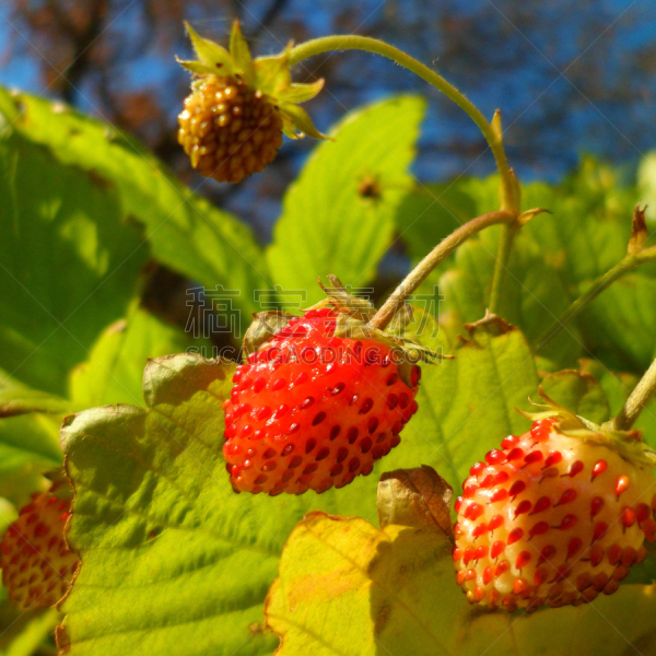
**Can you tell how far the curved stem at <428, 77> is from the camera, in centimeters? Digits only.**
7.3

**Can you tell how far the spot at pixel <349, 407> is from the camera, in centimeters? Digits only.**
6.7

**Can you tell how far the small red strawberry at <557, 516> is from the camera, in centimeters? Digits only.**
6.1

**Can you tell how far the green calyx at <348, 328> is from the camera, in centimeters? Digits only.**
6.8

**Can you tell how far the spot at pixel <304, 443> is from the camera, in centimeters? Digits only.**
6.6

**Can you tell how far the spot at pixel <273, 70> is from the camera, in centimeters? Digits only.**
7.3

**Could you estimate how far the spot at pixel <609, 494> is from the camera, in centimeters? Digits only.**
6.1

